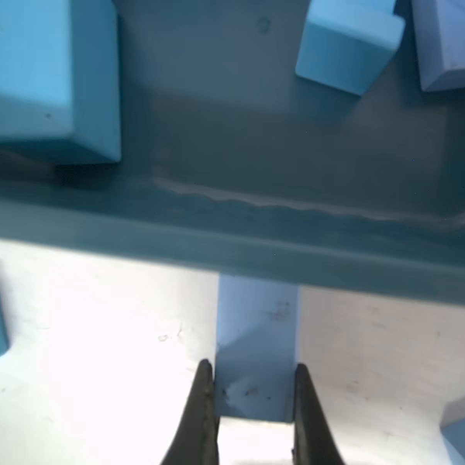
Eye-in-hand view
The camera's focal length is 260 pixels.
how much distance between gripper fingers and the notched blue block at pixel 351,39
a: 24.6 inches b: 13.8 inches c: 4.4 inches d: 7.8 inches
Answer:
c
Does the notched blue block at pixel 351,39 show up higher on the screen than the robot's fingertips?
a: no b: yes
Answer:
b
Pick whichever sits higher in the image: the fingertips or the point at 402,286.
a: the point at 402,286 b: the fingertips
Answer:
a
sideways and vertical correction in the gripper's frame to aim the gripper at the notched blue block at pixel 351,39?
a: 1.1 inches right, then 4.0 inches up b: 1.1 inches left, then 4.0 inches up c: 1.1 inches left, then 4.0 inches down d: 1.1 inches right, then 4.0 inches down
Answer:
a
